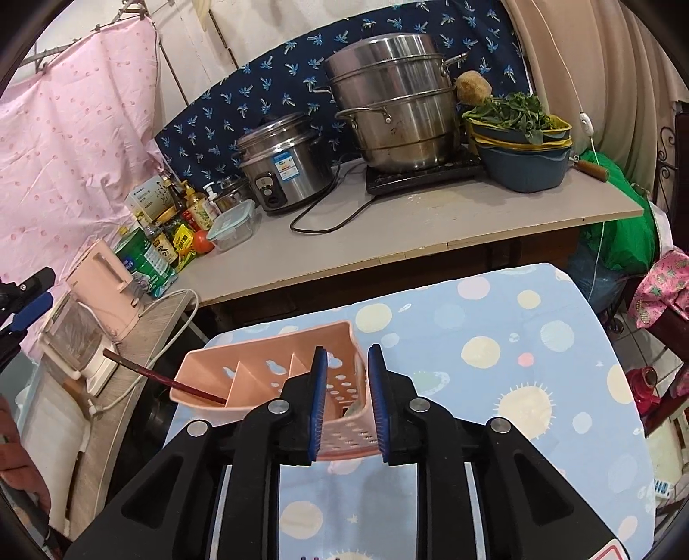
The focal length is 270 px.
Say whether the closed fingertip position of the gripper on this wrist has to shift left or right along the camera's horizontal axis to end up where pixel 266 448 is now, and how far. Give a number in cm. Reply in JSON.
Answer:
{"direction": "left", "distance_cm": 2.2}

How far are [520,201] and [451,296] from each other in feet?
0.874

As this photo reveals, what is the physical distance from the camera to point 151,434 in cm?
45.3

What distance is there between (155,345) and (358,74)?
0.684 meters

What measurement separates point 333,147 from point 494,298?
0.806m

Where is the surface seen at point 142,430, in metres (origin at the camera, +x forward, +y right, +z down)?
(0.443, -0.501, 0.348)

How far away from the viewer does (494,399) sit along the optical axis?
0.752ft

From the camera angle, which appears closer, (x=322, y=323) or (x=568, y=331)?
(x=568, y=331)

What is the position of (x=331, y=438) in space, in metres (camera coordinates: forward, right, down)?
(0.205, -0.013, 0.129)

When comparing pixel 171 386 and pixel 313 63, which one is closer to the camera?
pixel 171 386

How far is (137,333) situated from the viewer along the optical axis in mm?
510

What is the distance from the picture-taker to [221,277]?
0.592 meters

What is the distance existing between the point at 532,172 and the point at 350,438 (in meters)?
0.526

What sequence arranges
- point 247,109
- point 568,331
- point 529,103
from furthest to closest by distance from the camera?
point 247,109
point 529,103
point 568,331

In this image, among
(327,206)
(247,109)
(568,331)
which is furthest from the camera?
(247,109)

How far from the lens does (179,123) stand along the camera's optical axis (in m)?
0.764

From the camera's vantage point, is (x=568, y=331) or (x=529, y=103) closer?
(x=568, y=331)

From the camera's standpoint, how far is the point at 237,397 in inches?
8.60

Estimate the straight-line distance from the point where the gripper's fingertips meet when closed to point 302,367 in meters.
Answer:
0.109

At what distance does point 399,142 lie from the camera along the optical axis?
1.611 feet

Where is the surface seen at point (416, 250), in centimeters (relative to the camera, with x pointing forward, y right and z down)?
(41.6, 11.2, -6.2)

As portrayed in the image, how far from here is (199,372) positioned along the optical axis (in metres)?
0.243

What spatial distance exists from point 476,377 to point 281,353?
0.673 ft

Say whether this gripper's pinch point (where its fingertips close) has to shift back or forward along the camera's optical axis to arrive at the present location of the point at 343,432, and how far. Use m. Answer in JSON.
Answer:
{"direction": "forward", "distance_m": 0.066}

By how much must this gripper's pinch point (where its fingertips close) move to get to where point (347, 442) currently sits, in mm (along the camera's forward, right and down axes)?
(86, 0, 102)

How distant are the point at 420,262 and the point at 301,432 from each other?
1.521ft

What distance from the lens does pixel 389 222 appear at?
1.647ft
